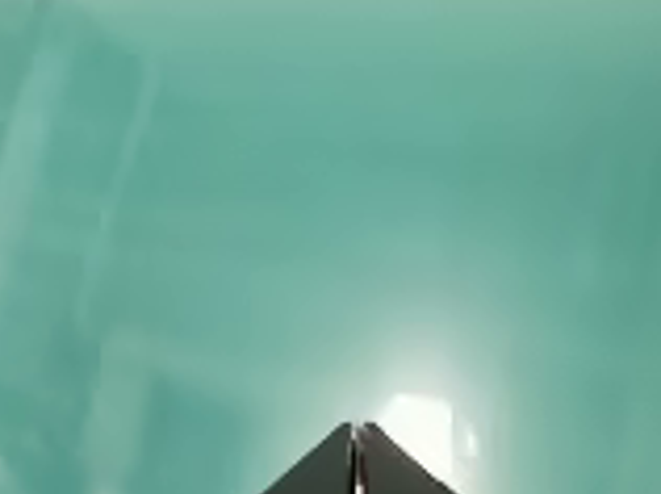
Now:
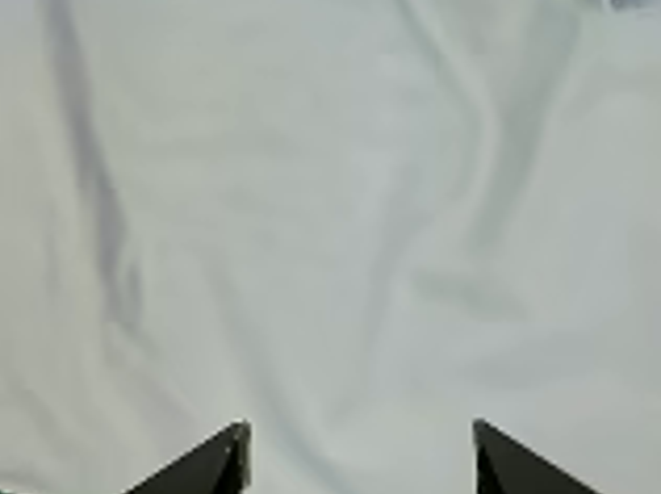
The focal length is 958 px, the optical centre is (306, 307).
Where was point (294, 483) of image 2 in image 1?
out of view
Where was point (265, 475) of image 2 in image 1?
out of view
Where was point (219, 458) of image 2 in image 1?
on the gripper
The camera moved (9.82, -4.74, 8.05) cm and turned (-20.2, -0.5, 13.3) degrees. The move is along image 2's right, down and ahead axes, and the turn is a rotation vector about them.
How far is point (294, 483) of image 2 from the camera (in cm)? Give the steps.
Same point in image 1: out of view, so can't triangulate
Depth ≈ 42.2 cm
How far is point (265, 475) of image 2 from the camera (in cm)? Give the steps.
Same point in image 1: out of view, so can't triangulate
Depth ≈ 42.8 cm
